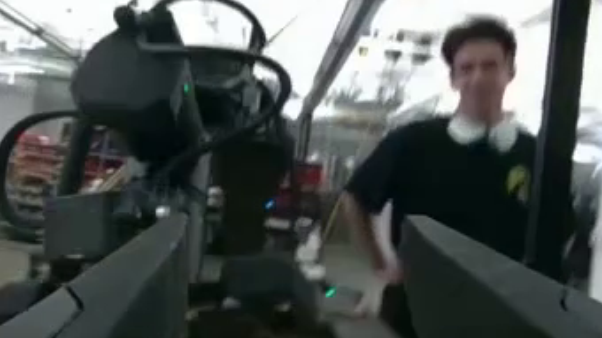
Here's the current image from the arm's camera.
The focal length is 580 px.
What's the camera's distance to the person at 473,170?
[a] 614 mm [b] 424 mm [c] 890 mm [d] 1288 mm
[d]
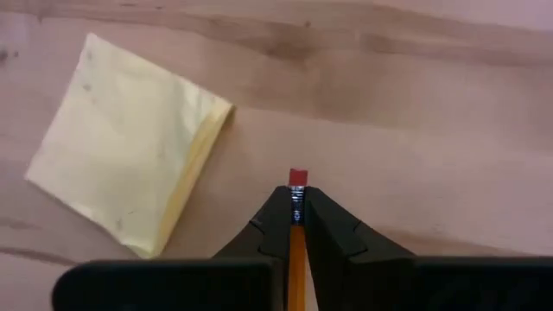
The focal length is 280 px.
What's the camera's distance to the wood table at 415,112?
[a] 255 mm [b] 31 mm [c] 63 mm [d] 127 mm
[d]
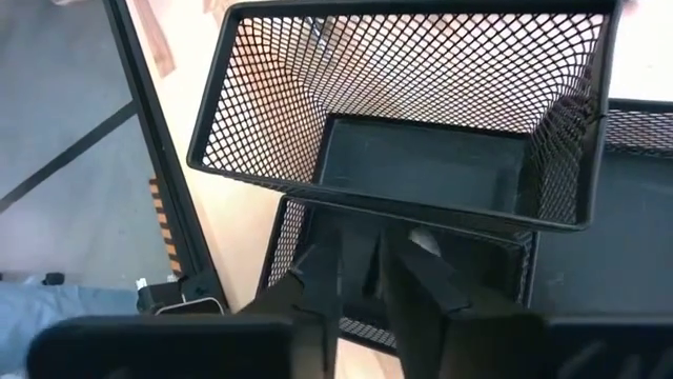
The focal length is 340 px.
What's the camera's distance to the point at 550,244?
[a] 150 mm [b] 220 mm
[a]
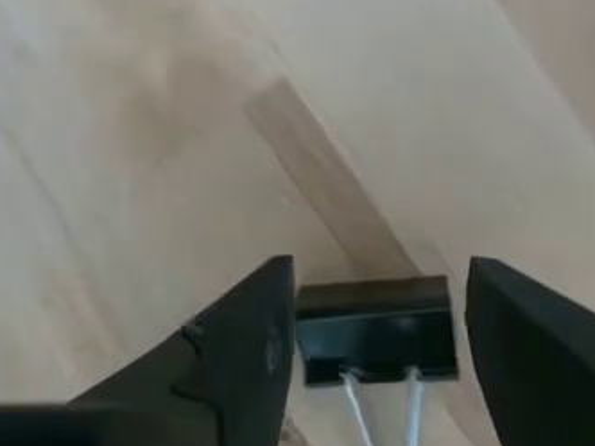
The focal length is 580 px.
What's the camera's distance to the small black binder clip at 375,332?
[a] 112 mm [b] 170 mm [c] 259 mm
[a]
